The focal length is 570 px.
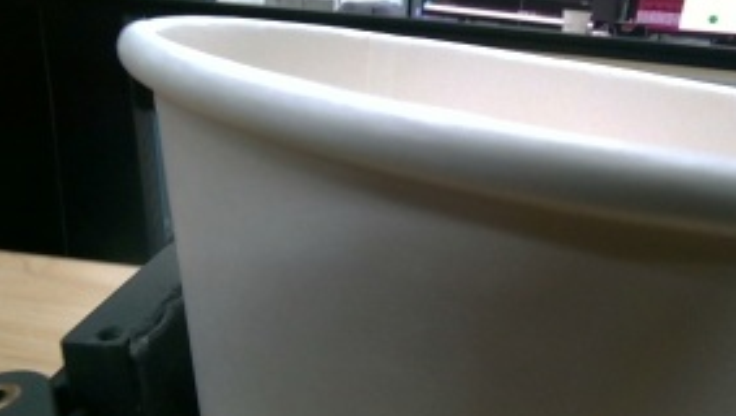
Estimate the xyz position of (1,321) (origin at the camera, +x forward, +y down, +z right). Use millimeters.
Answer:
(357, 68, -219)

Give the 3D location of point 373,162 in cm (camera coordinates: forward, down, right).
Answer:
(4.2, -0.3, 0.0)

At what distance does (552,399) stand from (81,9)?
1377mm

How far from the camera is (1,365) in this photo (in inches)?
12.41

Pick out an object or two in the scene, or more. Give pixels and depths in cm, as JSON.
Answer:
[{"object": "cup", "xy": [521, 305], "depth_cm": 4.4}]

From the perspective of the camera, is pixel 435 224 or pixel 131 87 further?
pixel 131 87

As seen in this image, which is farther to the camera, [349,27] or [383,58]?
[349,27]

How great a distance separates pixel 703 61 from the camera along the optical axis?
974 millimetres

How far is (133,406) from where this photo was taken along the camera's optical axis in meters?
0.068

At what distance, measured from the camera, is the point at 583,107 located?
10.5cm

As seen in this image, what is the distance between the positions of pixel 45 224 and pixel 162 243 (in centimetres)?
28.5

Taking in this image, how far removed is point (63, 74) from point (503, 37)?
983 mm

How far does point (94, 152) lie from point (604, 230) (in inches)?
61.24

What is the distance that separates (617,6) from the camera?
1.700 m

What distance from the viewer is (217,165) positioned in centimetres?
5.2

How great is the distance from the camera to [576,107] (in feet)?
0.347

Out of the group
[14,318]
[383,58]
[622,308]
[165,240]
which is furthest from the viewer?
[165,240]

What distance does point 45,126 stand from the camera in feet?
4.458
